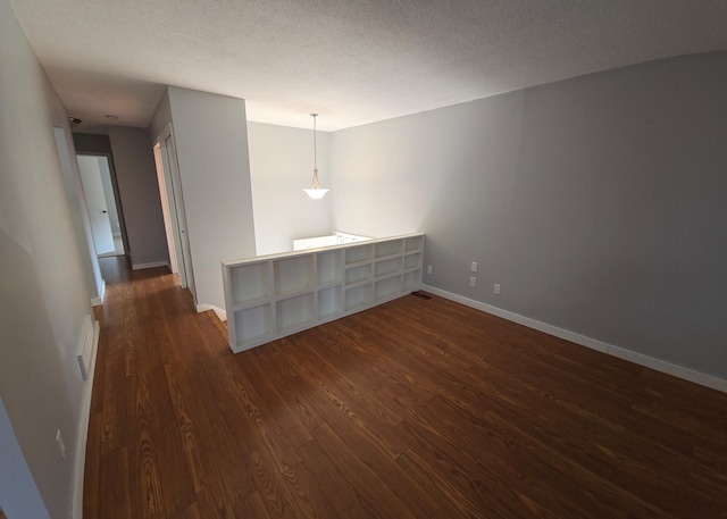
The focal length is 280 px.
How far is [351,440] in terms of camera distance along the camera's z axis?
1.72 m

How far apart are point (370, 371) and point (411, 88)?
2.83 m

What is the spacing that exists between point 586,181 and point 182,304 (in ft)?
15.4

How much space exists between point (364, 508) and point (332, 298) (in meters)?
2.09

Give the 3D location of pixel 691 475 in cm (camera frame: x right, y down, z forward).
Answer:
(181, 119, 155)

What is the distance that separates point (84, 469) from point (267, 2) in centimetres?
274

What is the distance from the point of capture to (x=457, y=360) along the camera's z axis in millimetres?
2533

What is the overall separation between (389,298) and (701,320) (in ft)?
9.27

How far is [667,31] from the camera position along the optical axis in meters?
1.76

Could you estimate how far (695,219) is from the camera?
7.02ft

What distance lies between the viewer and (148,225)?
5.31m

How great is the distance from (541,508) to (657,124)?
2.83 meters

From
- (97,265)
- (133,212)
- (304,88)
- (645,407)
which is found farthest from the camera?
(133,212)

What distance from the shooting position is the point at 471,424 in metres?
1.85

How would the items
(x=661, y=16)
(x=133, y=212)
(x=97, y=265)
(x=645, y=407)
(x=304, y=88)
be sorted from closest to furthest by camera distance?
(x=661, y=16) → (x=645, y=407) → (x=304, y=88) → (x=97, y=265) → (x=133, y=212)

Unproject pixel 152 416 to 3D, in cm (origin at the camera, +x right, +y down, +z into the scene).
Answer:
(-141, 105, 187)

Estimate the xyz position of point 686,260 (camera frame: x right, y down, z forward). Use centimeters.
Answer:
(254, 1, 221)

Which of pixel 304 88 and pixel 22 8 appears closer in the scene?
pixel 22 8

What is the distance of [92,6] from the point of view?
1.61 meters

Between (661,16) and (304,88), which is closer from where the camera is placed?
(661,16)

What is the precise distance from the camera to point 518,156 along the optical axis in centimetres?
300

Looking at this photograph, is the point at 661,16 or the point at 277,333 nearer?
the point at 661,16

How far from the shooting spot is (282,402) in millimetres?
2008
